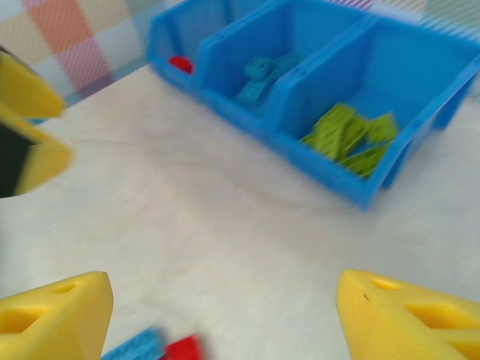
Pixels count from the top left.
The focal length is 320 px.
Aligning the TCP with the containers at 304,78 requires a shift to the right.
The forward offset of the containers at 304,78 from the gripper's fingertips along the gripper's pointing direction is 13.0 in.
